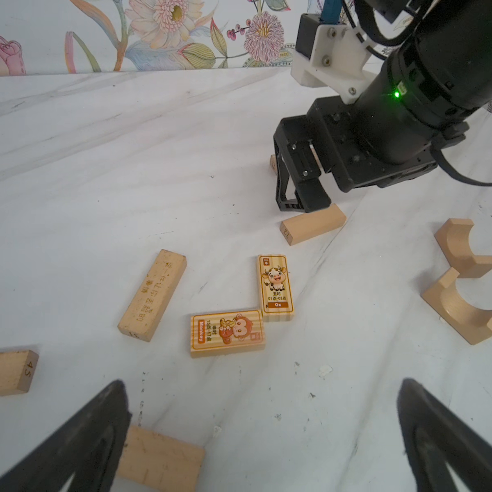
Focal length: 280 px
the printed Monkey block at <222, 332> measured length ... 5.9cm.
